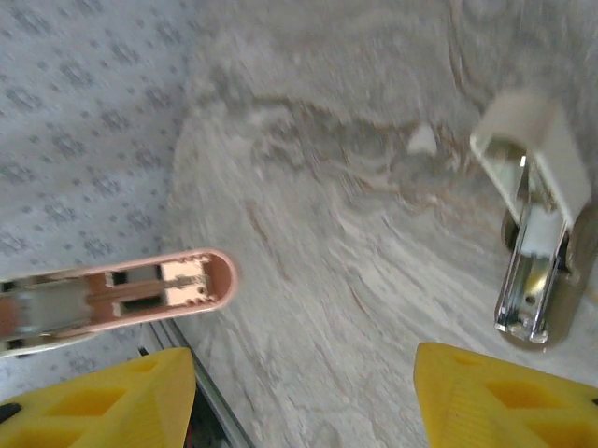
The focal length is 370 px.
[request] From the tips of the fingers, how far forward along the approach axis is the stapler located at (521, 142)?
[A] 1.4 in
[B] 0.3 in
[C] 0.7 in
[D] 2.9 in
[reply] A
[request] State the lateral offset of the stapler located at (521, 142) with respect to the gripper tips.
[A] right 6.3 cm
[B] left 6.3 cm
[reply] A
